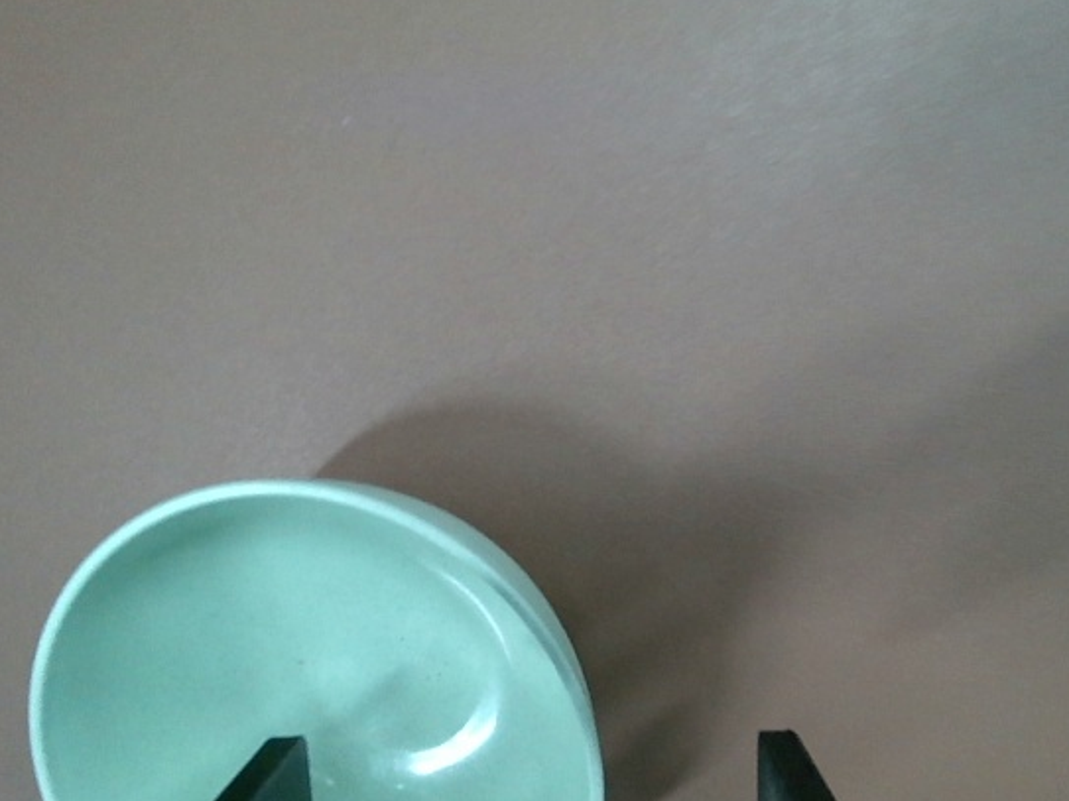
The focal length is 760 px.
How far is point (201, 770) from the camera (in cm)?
18.4
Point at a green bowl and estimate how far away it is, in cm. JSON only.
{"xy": [308, 660], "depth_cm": 20.2}
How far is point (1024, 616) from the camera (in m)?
0.20
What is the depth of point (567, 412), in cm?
20.2
